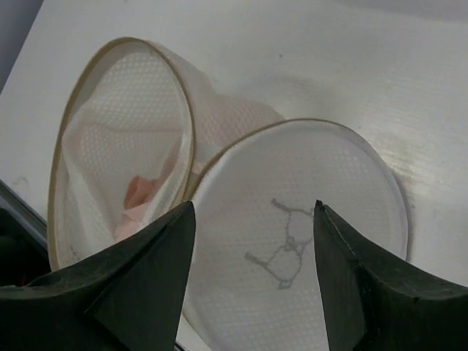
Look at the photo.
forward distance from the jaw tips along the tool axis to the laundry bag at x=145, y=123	0.13m.
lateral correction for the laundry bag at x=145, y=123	Left.
